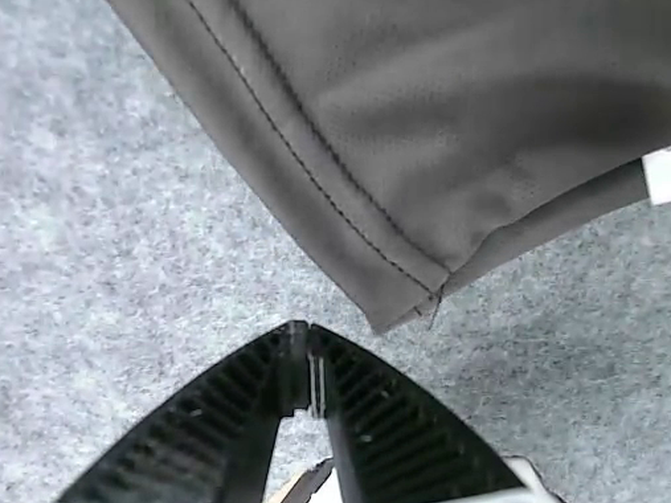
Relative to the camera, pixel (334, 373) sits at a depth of 10.8 cm.
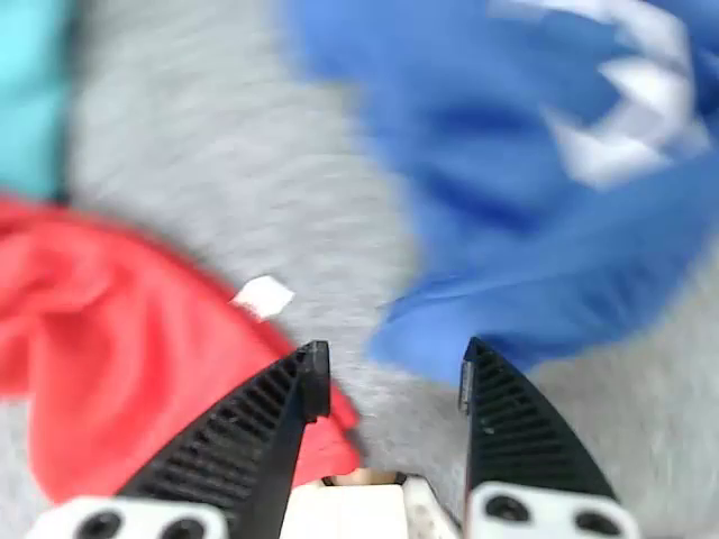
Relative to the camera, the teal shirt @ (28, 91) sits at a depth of 18.8 cm.
